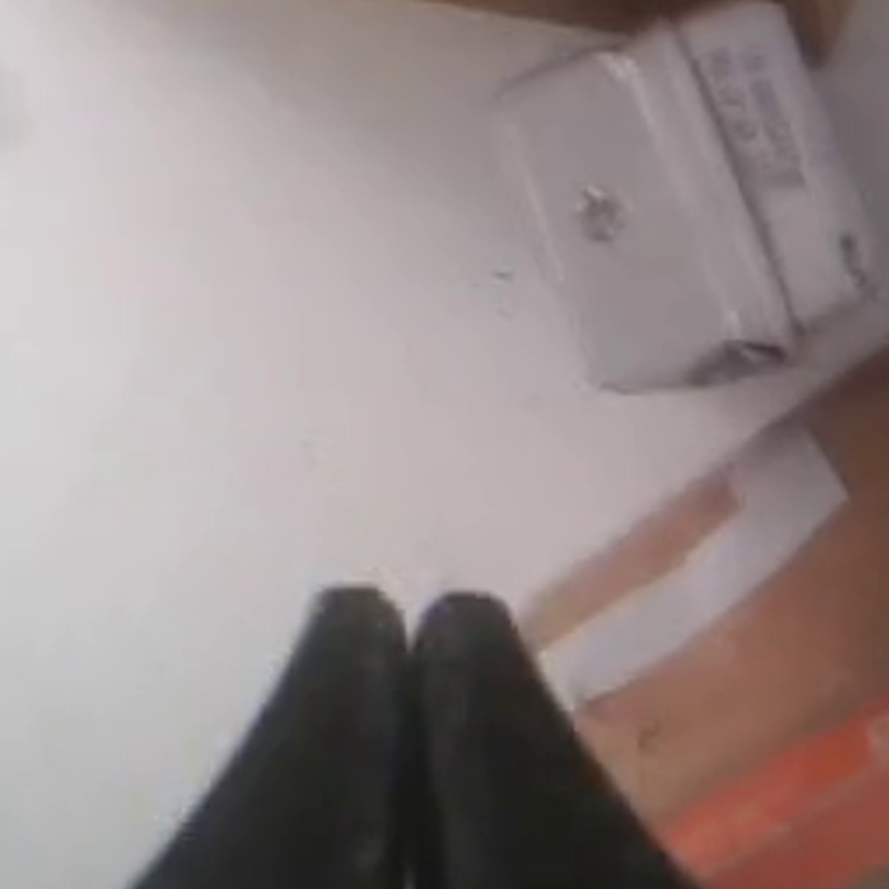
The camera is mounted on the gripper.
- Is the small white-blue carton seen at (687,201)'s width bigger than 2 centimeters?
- Yes.
